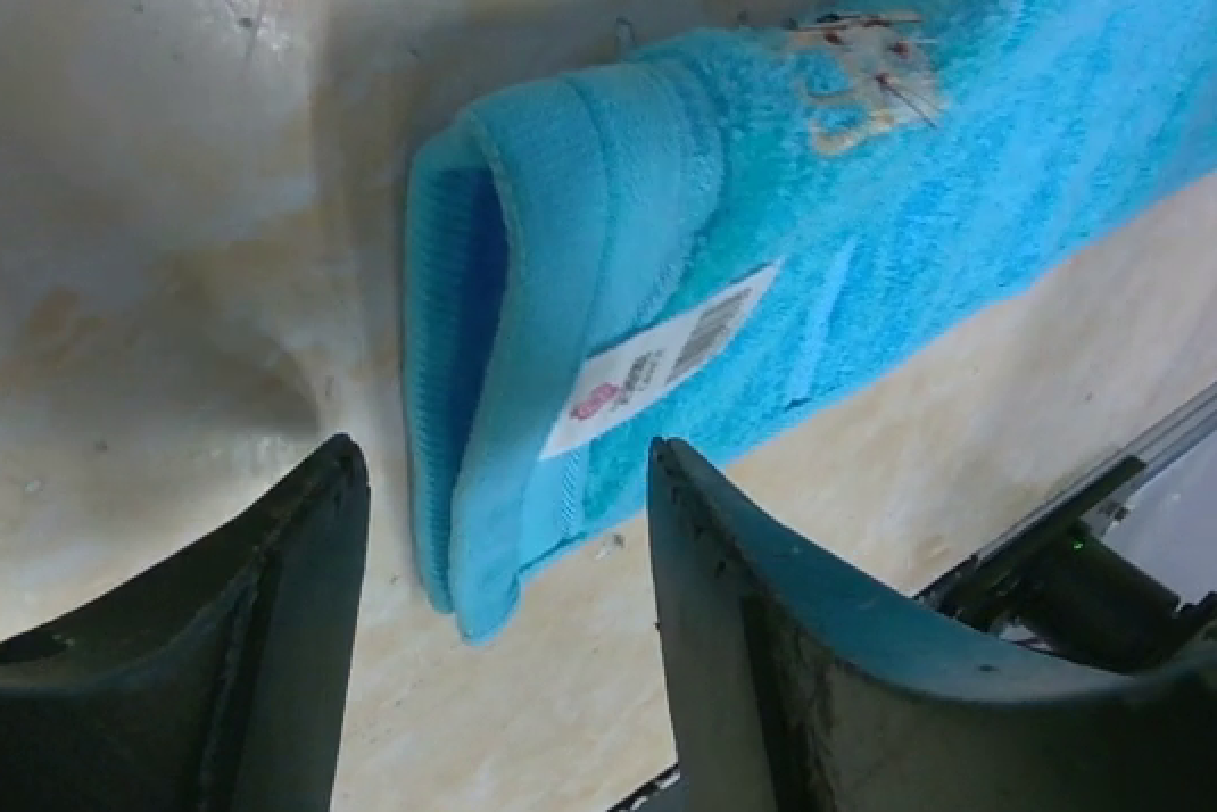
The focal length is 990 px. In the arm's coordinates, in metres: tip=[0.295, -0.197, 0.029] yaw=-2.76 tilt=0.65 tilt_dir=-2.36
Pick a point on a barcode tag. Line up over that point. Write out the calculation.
Barcode tag: at (633, 371)
Where the gripper would land: (497, 456)
Error right in the image ≈ 0.024 m
Error up in the image ≈ 0.008 m
Image right, in the arm's axes = (cos(yaw), sin(yaw)) = (cos(-2.76), sin(-2.76)) = (-0.928, -0.372)
Image up, in the arm's axes = (-sin(yaw), cos(yaw)) = (0.372, -0.928)
Move = error right × image right + error up × image up = 0.024 × (-0.928, -0.372) + 0.008 × (0.372, -0.928) = (-0.019, -0.016) m
Target = tip + move = (0.295, -0.197) + (-0.019, -0.016) = (0.276, -0.213) m
Distance to move = √((-0.019)² + (-0.016)²) = 0.025 m
Lined up to begin with (within 0.02 m)? 0.025 ≥ 0.02, so no
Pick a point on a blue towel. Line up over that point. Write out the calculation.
Blue towel: at (740, 205)
Where the gripper would land: (497, 456)
Error right in the image ≈ 0.033 m
Error up in the image ≈ 0.037 m
Image right, in the arm's axes = (cos(yaw), sin(yaw)) = (cos(-2.76), sin(-2.76)) = (-0.928, -0.372)
Image up, in the arm's axes = (-sin(yaw), cos(yaw)) = (0.372, -0.928)
Move = error right × image right + error up × image up = 0.033 × (-0.928, -0.372) + 0.037 × (0.372, -0.928) = (-0.017, -0.047) m
Target = tip + move = (0.295, -0.197) + (-0.017, -0.047) = (0.278, -0.244) m
Distance to move = √((-0.017)² + (-0.047)²) = 0.050 m
Lined up to begin with (within 0.02 m)? 0.050 ≥ 0.02, so no
